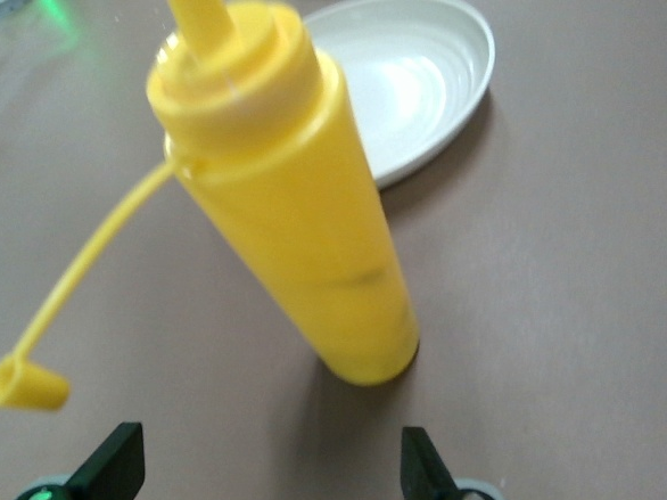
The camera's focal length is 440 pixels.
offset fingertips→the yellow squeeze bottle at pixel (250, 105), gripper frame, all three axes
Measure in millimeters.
Left 1 mm, up 102 mm, back 63 mm.
